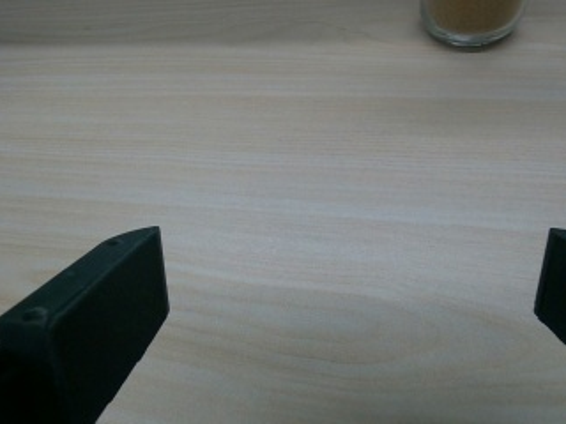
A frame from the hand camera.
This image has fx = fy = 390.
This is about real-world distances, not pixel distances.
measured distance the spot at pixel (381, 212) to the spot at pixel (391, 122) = 6.1 centimeters
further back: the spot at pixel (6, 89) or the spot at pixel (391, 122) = The spot at pixel (6, 89)
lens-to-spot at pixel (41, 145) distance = 25.7 centimeters
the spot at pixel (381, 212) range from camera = 18.0 centimeters
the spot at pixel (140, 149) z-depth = 23.7 centimeters
